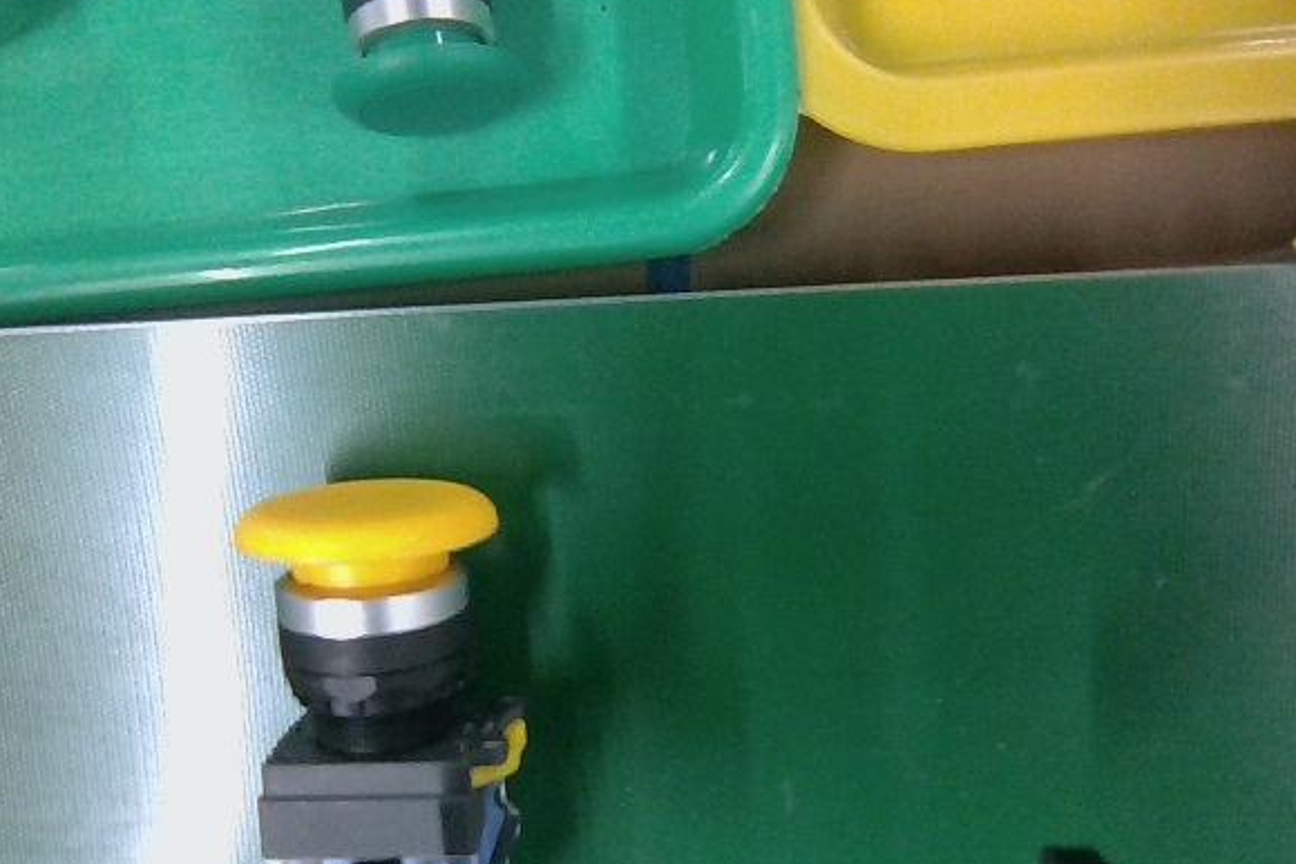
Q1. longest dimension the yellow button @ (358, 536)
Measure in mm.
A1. 39 mm

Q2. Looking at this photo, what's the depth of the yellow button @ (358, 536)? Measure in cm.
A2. 15.4 cm

